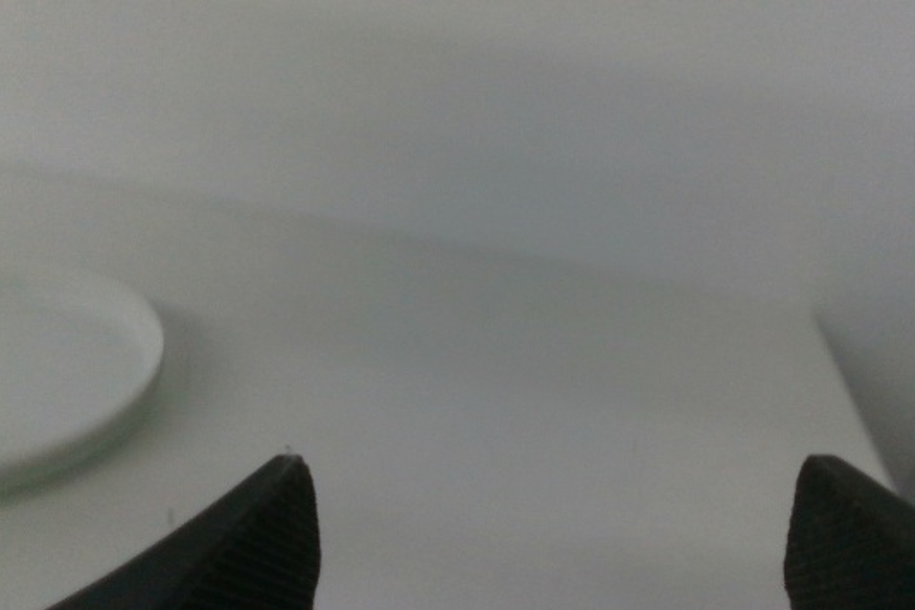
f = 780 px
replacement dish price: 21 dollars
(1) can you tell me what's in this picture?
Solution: a pale round dish with a raised rim sits at the left on a plain light surface, with two dark ribbed gripper fingers poking in at the bottom.
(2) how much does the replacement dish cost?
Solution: 21 dollars
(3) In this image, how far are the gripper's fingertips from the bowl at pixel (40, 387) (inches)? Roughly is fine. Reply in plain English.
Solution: About 15 in.
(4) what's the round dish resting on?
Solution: a plain light surface
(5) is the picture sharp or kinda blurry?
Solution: blurry and grainy
